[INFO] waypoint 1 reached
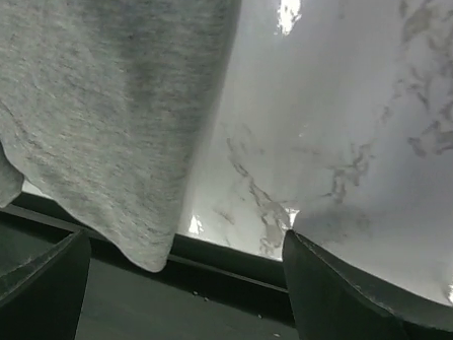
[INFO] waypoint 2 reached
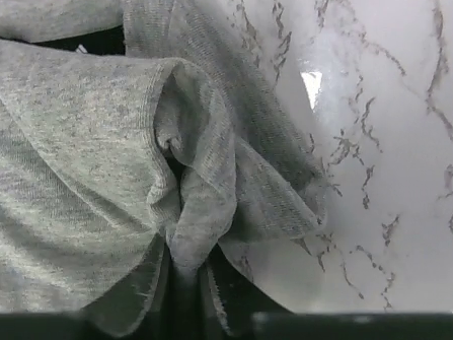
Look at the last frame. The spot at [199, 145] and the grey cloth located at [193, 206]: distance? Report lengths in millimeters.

18

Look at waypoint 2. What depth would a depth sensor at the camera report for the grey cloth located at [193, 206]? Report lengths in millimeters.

117

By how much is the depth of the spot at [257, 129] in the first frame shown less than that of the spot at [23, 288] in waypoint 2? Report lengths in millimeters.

32

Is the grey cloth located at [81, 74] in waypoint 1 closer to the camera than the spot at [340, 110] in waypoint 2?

nope

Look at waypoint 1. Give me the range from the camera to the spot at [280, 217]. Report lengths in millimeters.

151

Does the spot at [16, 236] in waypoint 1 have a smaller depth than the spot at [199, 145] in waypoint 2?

nope

